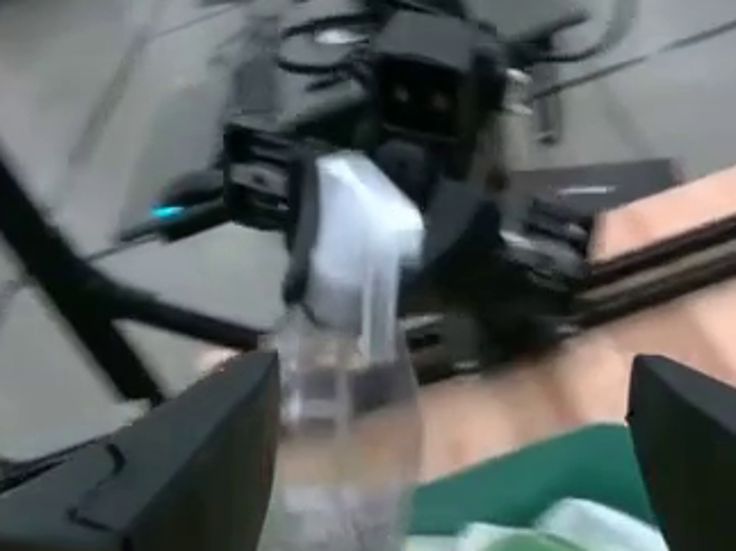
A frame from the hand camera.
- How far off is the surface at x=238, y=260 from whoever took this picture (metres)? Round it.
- 2.76m or so.
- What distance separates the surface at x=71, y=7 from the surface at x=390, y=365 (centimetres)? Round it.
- Estimated: 606cm.
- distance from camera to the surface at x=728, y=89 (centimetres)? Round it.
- Somewhere near 271cm.
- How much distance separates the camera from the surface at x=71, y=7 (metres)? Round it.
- Roughly 5.54m.
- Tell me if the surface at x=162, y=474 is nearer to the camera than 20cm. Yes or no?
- yes
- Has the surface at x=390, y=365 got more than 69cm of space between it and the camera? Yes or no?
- no
